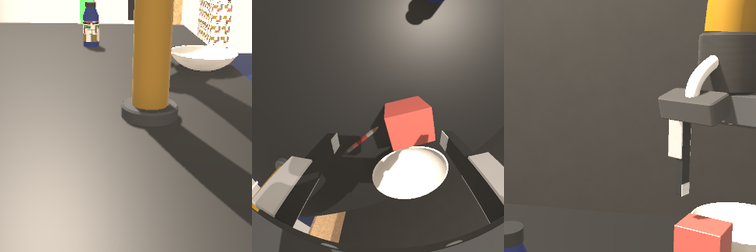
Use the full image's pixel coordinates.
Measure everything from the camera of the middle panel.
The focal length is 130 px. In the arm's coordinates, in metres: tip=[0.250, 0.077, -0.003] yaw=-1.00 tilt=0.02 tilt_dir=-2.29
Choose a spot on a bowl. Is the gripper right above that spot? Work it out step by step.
Bowl: at (410, 172)
Going straight down, the gripper lands at: (389, 126)
Error right in the picture ≈ 0.046 m
Error up in the picture ≈ -0.151 m
Picture right, in the arm's axes = (cos(yaw), sin(yaw)) = (cos(-1.00), sin(-1.00)) = (0.540, -0.841)
Picture up, in the arm's axes = (-sin(yaw), cos(yaw)) = (0.841, 0.540)
Move = error right × picture right + error up × picture up = 0.046 × (0.540, -0.841) + (-0.151) × (0.841, 0.540) = (-0.102, -0.120) m
Goal = tip + move = (0.250, 0.077) + (-0.102, -0.120) = (0.148, -0.043) m
Length of the move = √((-0.102)² + (-0.120)²) = 0.157 m
Lined up (within 0.02 m)? 0.157 ≥ 0.02, so no
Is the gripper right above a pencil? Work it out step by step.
Pencil: at (361, 140)
Going straight down, the gripper lands at: (389, 126)
Error right in the picture ≈ -0.052 m
Error up in the picture ≈ -0.059 m
Picture right, in the arm's axes = (cos(yaw), sin(yaw)) = (cos(-1.00), sin(-1.00)) = (0.540, -0.841)
Picture up, in the arm's axes = (-sin(yaw), cos(yaw)) = (0.841, 0.540)
Move = error right × picture right + error up × picture up = -0.052 × (0.540, -0.841) + (-0.059) × (0.841, 0.540) = (-0.078, 0.012) m
Goal = tip + move = (0.250, 0.077) + (-0.078, 0.012) = (0.172, 0.089) m
Length of the move = √((-0.078)² + 0.012²) = 0.079 m
Lined up (within 0.02 m)? 0.079 ≥ 0.02, so no
